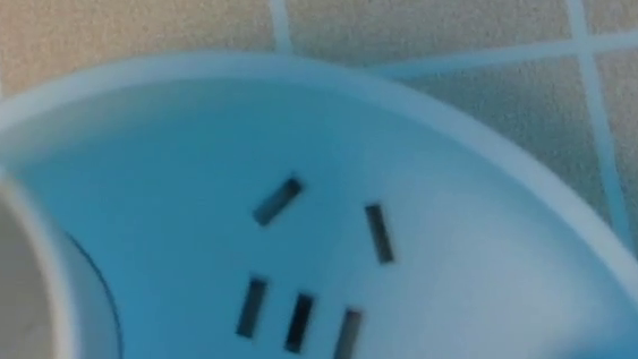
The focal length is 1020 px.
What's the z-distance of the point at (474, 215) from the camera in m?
0.136 m

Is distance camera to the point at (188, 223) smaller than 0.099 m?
No

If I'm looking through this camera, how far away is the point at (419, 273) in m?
0.133 m

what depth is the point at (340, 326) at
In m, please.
0.131 m

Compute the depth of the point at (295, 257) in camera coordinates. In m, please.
0.132 m

